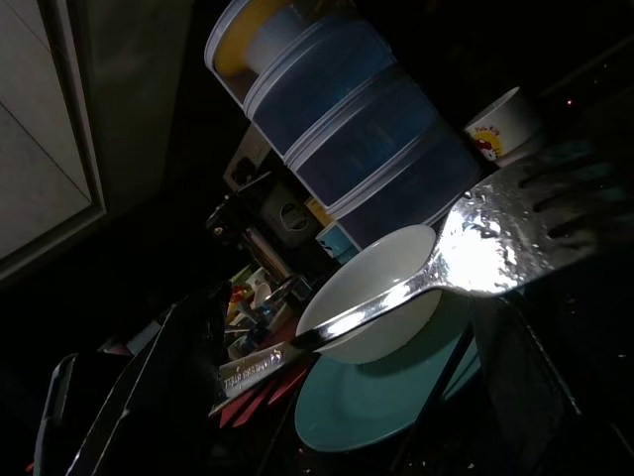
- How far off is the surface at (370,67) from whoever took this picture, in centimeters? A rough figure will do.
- In camera coordinates, the surface at (370,67) has a depth of 59 centimeters.
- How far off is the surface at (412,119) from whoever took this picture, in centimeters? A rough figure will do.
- In camera coordinates, the surface at (412,119) has a depth of 58 centimeters.
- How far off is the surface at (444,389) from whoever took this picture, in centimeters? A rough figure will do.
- In camera coordinates, the surface at (444,389) has a depth of 22 centimeters.
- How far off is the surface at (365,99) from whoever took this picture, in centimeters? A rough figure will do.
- In camera coordinates, the surface at (365,99) has a depth of 54 centimeters.
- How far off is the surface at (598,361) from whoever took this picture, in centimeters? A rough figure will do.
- In camera coordinates, the surface at (598,361) has a depth of 19 centimeters.
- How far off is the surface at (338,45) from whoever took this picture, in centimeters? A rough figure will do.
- In camera coordinates, the surface at (338,45) has a depth of 56 centimeters.
